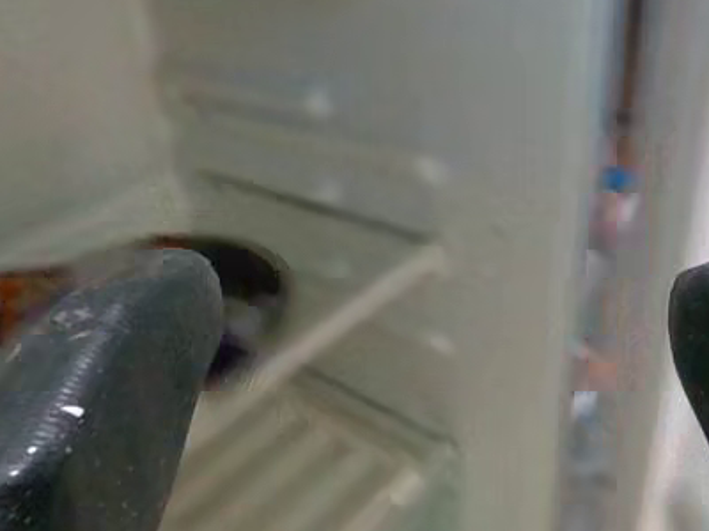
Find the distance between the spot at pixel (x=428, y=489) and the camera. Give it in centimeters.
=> 51.0 cm
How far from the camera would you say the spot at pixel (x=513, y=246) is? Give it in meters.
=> 0.402 m
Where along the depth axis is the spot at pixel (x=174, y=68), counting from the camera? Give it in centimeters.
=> 50.9 cm
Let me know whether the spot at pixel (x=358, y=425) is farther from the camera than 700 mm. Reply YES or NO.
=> NO
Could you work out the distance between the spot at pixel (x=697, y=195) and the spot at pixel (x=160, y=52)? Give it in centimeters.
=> 37.4 cm
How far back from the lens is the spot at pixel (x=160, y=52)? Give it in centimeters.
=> 51.2 cm
